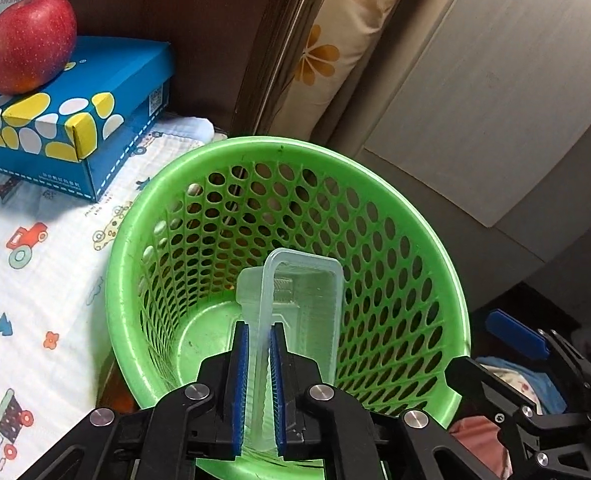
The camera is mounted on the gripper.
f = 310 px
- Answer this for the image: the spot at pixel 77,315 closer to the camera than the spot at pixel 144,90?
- Yes.
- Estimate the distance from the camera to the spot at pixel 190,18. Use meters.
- 0.225 meters.
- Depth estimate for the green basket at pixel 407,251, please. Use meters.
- 0.282 meters.
